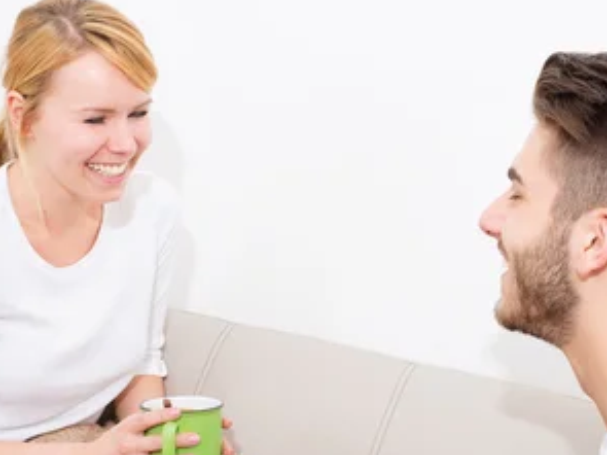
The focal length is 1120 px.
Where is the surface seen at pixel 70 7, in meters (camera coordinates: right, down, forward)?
(-0.34, -0.32, 1.65)

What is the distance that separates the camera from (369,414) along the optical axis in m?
1.61

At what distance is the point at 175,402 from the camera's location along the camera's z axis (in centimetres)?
147

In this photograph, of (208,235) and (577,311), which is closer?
(577,311)

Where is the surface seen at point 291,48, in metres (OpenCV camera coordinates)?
(-0.02, -0.30, 1.89)

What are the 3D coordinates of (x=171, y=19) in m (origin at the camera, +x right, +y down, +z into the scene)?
(-0.23, -0.37, 2.01)

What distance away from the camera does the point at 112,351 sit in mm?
1705

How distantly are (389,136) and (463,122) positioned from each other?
0.43 ft

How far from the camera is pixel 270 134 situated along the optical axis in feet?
6.30

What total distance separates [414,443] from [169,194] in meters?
0.59

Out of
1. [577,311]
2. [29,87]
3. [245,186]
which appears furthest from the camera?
[245,186]

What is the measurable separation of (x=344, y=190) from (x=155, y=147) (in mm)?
403

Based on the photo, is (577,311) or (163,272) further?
(163,272)

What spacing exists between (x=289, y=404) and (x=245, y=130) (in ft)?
1.69

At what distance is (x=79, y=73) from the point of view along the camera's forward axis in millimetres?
1615

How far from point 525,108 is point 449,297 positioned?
315 mm

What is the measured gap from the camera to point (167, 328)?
191cm

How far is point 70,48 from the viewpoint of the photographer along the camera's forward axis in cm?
161

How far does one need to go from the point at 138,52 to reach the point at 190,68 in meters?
0.35

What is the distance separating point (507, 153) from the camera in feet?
5.50

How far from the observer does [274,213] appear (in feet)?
6.32

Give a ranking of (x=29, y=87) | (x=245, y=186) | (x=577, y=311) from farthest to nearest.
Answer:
(x=245, y=186) → (x=29, y=87) → (x=577, y=311)

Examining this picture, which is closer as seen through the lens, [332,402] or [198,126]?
[332,402]
